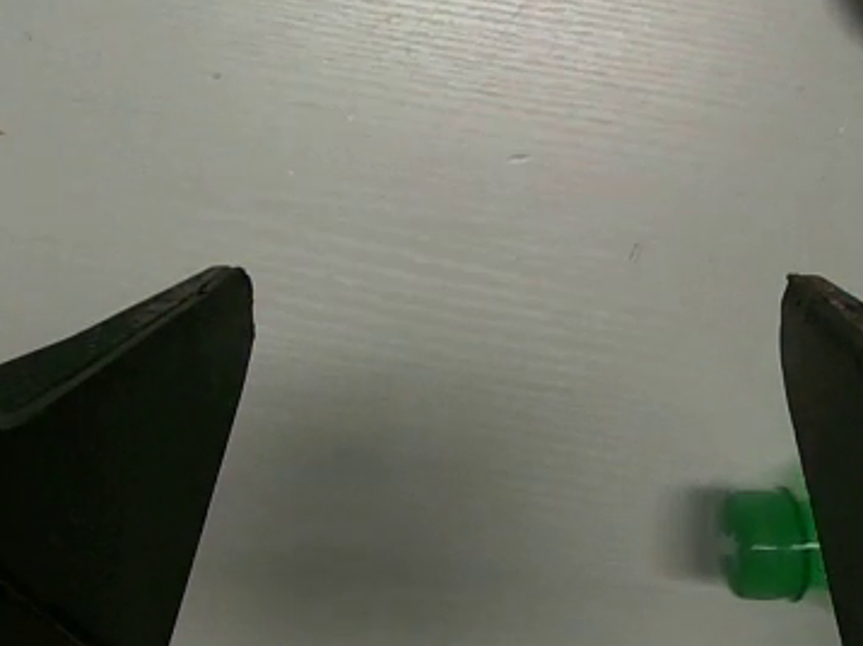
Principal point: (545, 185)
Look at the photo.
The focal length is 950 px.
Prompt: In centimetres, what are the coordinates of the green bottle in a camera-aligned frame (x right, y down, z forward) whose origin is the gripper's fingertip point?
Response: [7.0, 8.9, 12.3]

